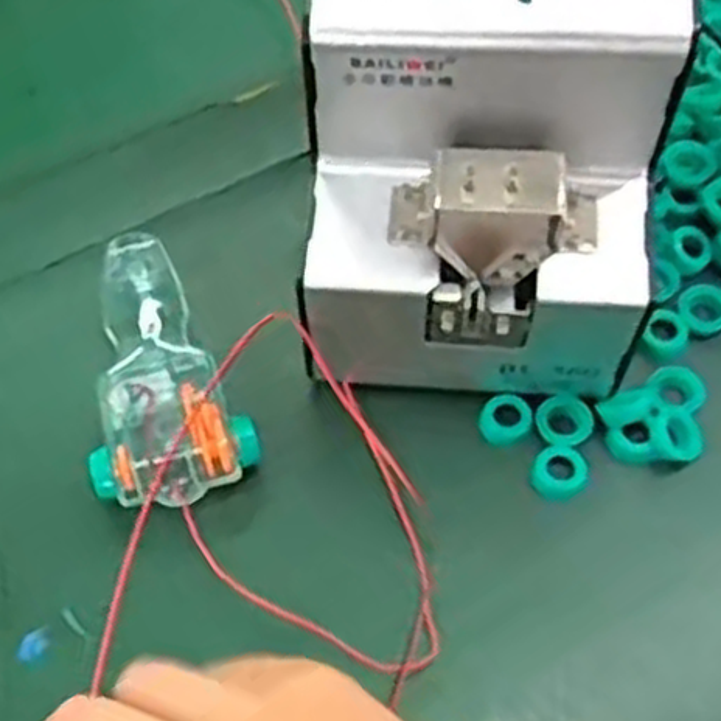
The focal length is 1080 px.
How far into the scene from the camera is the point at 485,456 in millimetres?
447

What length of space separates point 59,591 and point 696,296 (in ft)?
0.961

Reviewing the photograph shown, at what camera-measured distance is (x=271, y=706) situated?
27.9cm

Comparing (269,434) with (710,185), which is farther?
(710,185)

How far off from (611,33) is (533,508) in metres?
0.181

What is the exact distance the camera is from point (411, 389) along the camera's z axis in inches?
17.99

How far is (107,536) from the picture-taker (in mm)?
426

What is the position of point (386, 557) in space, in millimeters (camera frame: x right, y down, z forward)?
(10, 81, 437)

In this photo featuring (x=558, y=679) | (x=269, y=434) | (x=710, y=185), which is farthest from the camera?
(x=710, y=185)

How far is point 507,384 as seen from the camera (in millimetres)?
446

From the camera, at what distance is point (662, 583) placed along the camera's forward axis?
1.394 feet

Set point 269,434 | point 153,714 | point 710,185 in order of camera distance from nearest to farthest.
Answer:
point 153,714
point 269,434
point 710,185

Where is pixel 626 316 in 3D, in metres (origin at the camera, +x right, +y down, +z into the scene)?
(0.094, -0.014, 0.395)

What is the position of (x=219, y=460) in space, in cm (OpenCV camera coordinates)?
(-5.6, 4.1, 42.5)

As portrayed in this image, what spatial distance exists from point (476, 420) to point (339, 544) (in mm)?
77

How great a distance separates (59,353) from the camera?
18.27 inches

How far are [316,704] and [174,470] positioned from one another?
0.160 metres

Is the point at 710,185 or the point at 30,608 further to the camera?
the point at 710,185

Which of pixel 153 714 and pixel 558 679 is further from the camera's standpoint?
pixel 558 679

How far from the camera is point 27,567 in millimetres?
423

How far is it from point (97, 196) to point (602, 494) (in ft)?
1.777

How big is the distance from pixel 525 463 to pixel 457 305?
84mm

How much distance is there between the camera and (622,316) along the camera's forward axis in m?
0.396
